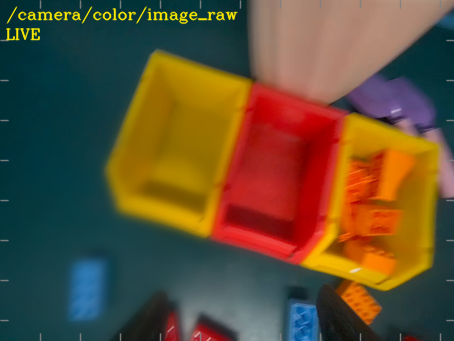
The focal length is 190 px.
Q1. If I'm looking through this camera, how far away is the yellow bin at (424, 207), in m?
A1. 0.229 m

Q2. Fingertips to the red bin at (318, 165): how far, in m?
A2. 0.199 m

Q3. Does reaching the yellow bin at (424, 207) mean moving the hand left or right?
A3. right

